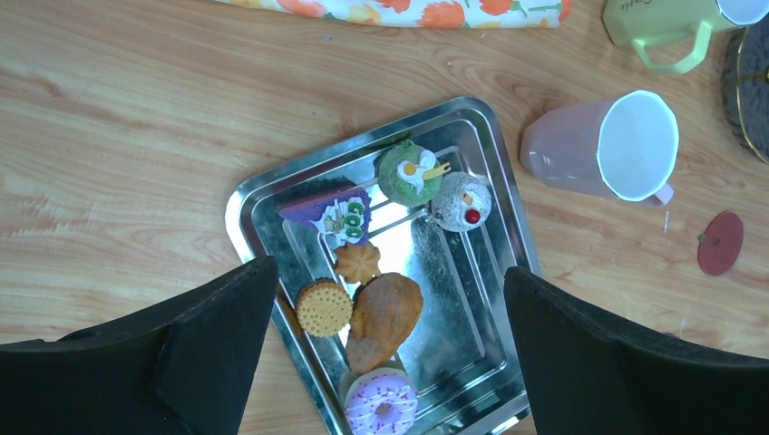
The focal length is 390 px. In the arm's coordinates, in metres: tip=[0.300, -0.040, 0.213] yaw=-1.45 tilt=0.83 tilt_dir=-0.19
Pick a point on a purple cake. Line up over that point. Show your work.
Purple cake: at (335, 213)
Spot straight below the gripper: (325, 225)
Gap right in the picture ≈ 0.007 m
Gap up in the picture ≈ 0.009 m
Picture right, in the arm's axes = (cos(yaw), sin(yaw)) = (cos(-1.45), sin(-1.45)) = (0.121, -0.993)
Picture up, in the arm's axes = (-sin(yaw), cos(yaw)) = (0.993, 0.121)
Move = gap right · picture right + gap up · picture up = 0.007 · (0.121, -0.993) + 0.009 · (0.993, 0.121) = (0.010, -0.006) m
Goal = tip + move = (0.300, -0.040) + (0.010, -0.006) = (0.310, -0.046) m
Distance to move = √(0.010² + (-0.006)²) = 0.012 m
Lined up before moving (within 0.02 m)? 0.012 < 0.02, so yes
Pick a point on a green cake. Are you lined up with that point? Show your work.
Green cake: at (409, 165)
Spot straight below the gripper: (325, 225)
Gap right in the picture ≈ 0.067 m
Gap up in the picture ≈ 0.048 m
Picture right, in the arm's axes = (cos(yaw), sin(yaw)) = (cos(-1.45), sin(-1.45)) = (0.121, -0.993)
Picture up, in the arm's axes = (-sin(yaw), cos(yaw)) = (0.993, 0.121)
Move = gap right · picture right + gap up · picture up = 0.067 · (0.121, -0.993) + 0.048 · (0.993, 0.121) = (0.056, -0.061) m
Goal = tip + move = (0.300, -0.040) + (0.056, -0.061) = (0.356, -0.101) m
Distance to move = √(0.056² + (-0.061)²) = 0.083 m
Lined up (within 0.02 m)? 0.083 ≥ 0.02, so no
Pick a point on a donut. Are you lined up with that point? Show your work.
Donut: at (380, 399)
Spot straight below the gripper: (325, 225)
Gap right in the picture ≈ 0.052 m
Gap up in the picture ≈ -0.159 m
Picture right, in the arm's axes = (cos(yaw), sin(yaw)) = (cos(-1.45), sin(-1.45)) = (0.121, -0.993)
Picture up, in the arm's axes = (-sin(yaw), cos(yaw)) = (0.993, 0.121)
Move = gap right · picture right + gap up · picture up = 0.052 · (0.121, -0.993) + (-0.159) · (0.993, 0.121) = (-0.152, -0.071) m
Goal = tip + move = (0.300, -0.040) + (-0.152, -0.071) = (0.148, -0.111) m
Distance to move = √((-0.152)² + (-0.071)²) = 0.168 m
Lined up (within 0.02 m)? 0.168 ≥ 0.02, so no
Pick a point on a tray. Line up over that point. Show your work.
Tray: at (457, 358)
Spot straight below the gripper: (325, 225)
Gap right in the picture ≈ 0.144 m
Gap up in the picture ≈ -0.144 m
Picture right, in the arm's axes = (cos(yaw), sin(yaw)) = (cos(-1.45), sin(-1.45)) = (0.121, -0.993)
Picture up, in the arm's axes = (-sin(yaw), cos(yaw)) = (0.993, 0.121)
Move = gap right · picture right + gap up · picture up = 0.144 · (0.121, -0.993) + (-0.144) · (0.993, 0.121) = (-0.126, -0.160) m
Goal = tip + move = (0.300, -0.040) + (-0.126, -0.160) = (0.174, -0.200) m
Distance to move = √((-0.126)² + (-0.160)²) = 0.204 m
Lined up before moving (within 0.02 m)? 0.204 ≥ 0.02, so no
